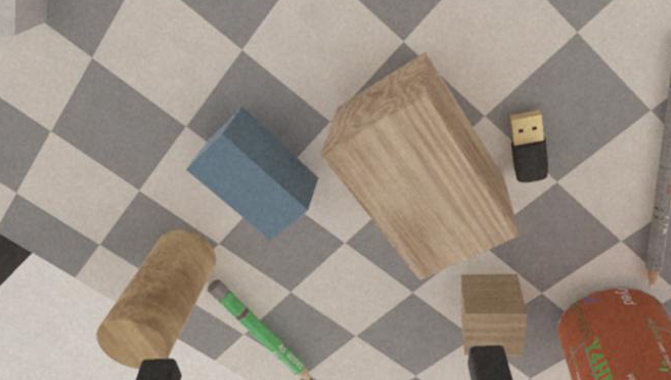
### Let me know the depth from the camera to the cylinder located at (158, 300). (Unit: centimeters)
I'd estimate 23.2 centimeters.

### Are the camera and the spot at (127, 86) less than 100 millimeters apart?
Nope.

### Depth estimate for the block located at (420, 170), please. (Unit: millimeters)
186 millimeters.

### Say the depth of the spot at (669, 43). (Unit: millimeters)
The spot at (669, 43) sits about 193 millimeters away.

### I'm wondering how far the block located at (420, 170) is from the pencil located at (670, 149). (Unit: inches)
I get 4.3 inches.

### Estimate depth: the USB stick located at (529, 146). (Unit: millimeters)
The camera is 212 millimeters from the USB stick located at (529, 146).

